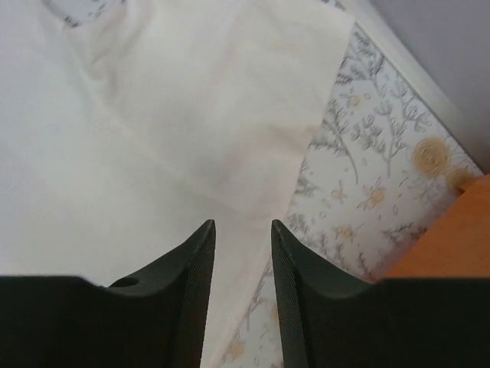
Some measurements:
Relative to the jaws, the side-to-side position of the cloth near column 157, row 118 is 77 millimeters left.
The z-distance from the camera to the cloth near column 157, row 118 is 265 millimeters.
